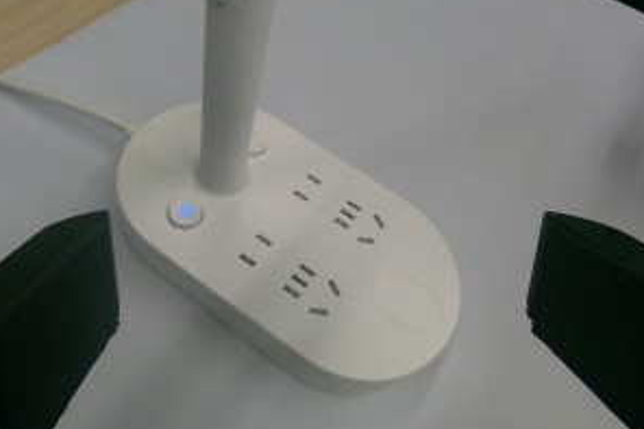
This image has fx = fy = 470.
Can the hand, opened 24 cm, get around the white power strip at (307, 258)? Yep.
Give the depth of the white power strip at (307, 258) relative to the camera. The distance between the camera and the white power strip at (307, 258) comes out to 22 cm.
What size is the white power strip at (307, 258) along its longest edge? The actual length of the white power strip at (307, 258) is close to 17 cm.
